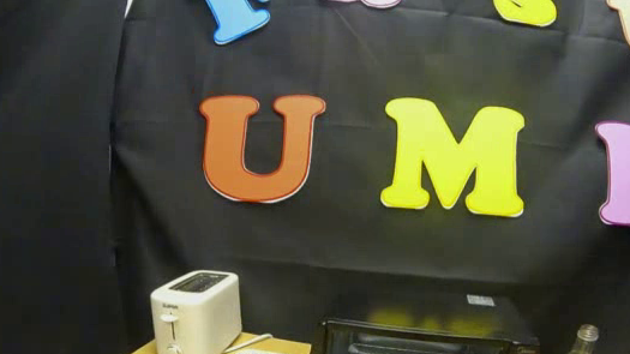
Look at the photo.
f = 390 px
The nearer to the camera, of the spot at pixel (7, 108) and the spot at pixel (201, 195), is the spot at pixel (7, 108).
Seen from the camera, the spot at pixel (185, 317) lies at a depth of 57.9 cm.
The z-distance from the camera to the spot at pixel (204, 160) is 89.7 cm.
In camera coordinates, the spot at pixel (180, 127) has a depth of 89.2 cm.
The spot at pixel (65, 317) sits 69.4 cm from the camera.
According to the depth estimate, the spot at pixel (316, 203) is 85.3 cm from the camera.
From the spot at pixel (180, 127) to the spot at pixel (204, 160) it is 11.1 cm.
